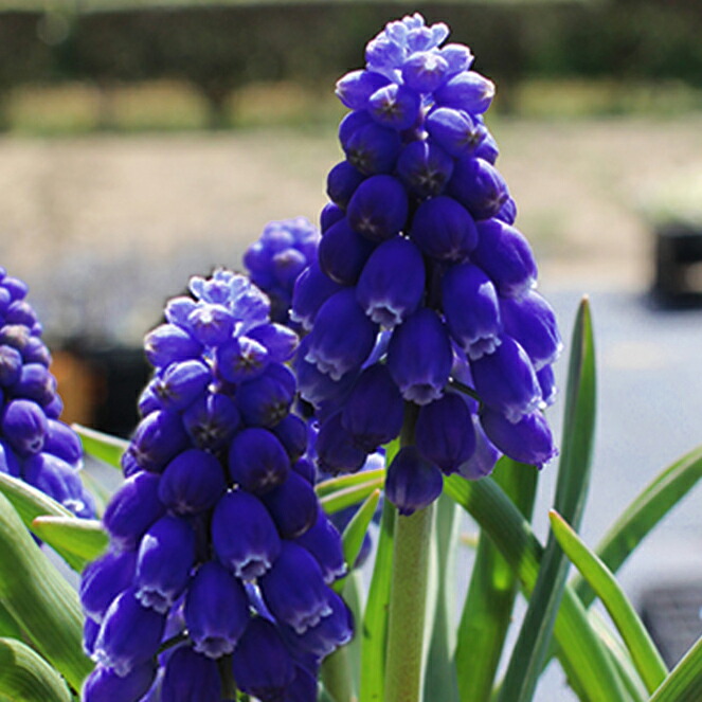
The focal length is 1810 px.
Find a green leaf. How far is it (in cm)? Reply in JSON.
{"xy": [612, 603], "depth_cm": 21.2}
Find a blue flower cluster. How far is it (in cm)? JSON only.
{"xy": [423, 282], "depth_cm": 17.8}
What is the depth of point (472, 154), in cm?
17.9
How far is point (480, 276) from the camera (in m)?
0.178
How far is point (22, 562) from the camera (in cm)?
19.6
